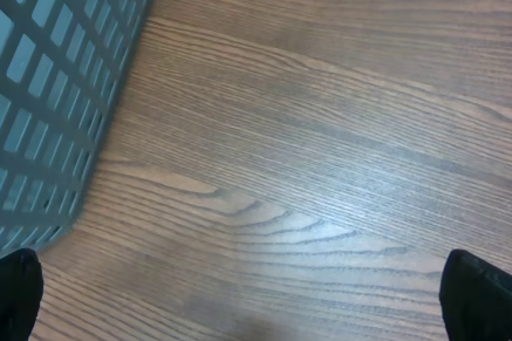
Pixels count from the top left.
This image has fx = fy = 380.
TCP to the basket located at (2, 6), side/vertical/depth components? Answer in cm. left 11.2, up 4.9, forward 12.0
